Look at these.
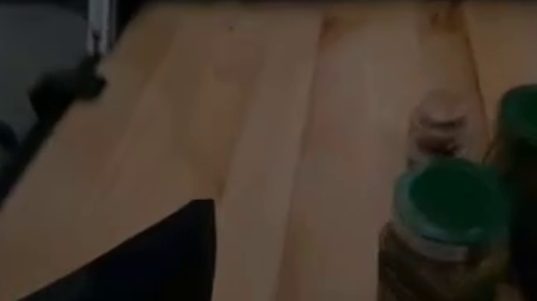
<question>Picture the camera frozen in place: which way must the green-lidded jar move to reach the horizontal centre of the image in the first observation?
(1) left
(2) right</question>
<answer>1</answer>
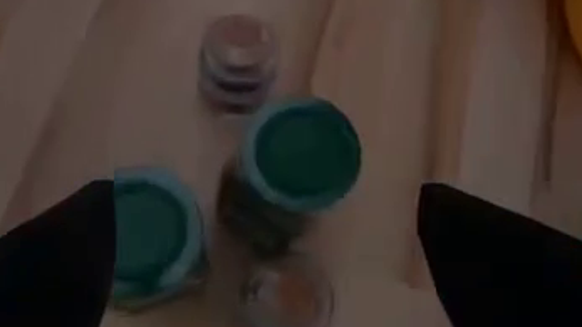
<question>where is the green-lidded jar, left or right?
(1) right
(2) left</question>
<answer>2</answer>
